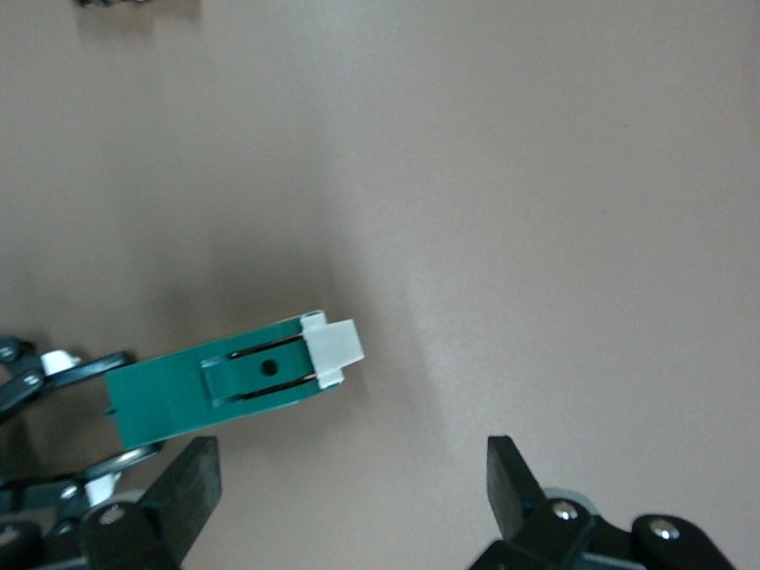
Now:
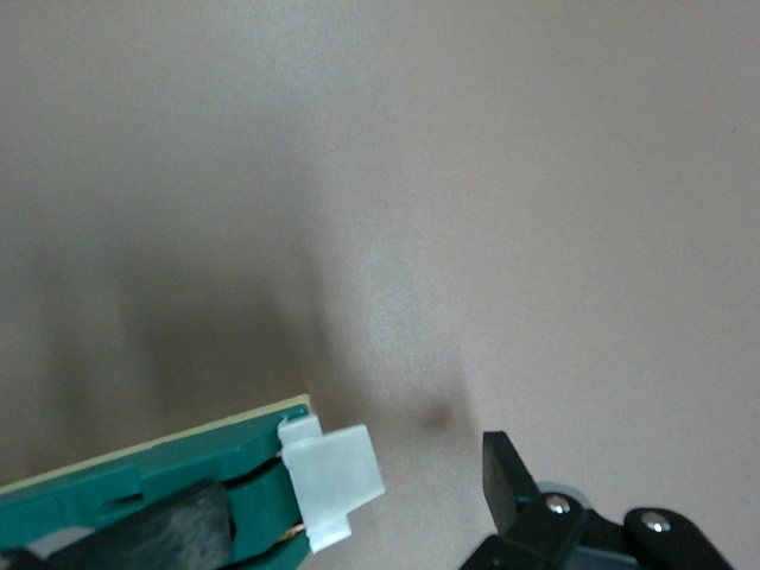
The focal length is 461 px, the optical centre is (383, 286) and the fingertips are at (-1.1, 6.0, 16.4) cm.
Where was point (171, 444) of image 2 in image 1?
[242, 335]
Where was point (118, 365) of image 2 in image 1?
[210, 292]
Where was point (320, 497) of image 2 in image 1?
[325, 357]
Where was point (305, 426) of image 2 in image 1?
[316, 318]
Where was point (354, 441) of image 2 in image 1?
[346, 327]
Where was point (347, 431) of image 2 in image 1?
[341, 322]
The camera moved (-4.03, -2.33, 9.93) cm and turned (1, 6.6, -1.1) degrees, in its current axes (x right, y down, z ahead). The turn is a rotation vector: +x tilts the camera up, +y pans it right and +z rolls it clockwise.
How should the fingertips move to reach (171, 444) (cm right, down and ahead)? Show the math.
Same point in image 1: (242, 335)
Lens distortion: small
With the camera's turn undone = (242, 335) rotated by (-1, -6.6, 1.1) degrees = (180, 342)
Parallax in y = 342 − 444 = -102 px
Pixels from centre = 342 − 286 = 56 px
Depth = (focal length × move down − pixels from centre × move ahead) / parallax = (461 × (-2.33) − 56 × 9.93) / (-102) = (-1074.13 − 556.08) / (-102) = -1630.21 / (-102) = 16.0 cm
Right of the camera = (x − centre x) × depth / focal length = (171 − 383) × 16.0 / 461 = -7.4 cm
Down from the camera = (y − centre y) × depth / focal length = (444 − 286) × 16.0 / 461 = 5.5 cm
Offset = (right, down, depth) − fingertips = (-7.4, 5.5, 16.0) − (-1.1, 6.0, 16.4) = (-6.3, -0.5, -0.4) cm
Between the fingers? no
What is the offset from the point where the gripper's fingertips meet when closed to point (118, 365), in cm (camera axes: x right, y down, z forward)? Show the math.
Same point in image 1: (210, 292)
Lens distortion: small
With the camera's turn undone = (210, 292) rotated by (-1, -6.6, 1.1) degrees = (146, 297)
Parallax in y = 297 − 365 = -68 px
Pixels from centre = 297 − 286 = 11 px
Depth = (focal length × move down − pixels from centre × move ahead) / parallax = (461 × (-2.33) − 11 × 9.93) / (-68) = (-1074.13 − 109.23) / (-68) = -1183.36 / (-68) = 17.4 cm
Right of the camera = (x − centre x) × depth / focal length = (118 − 383) × 17.4 / 461 = -10.0 cm
Down from the camera = (y − centre y) × depth / focal length = (365 − 286) × 17.4 / 461 = 3.0 cm
Offset = (right, down, depth) − fingertips = (-10.0, 3.0, 17.4) − (-1.1, 6.0, 16.4) = (-8.9, -3.0, 1.0) cm
Between the fingers? no
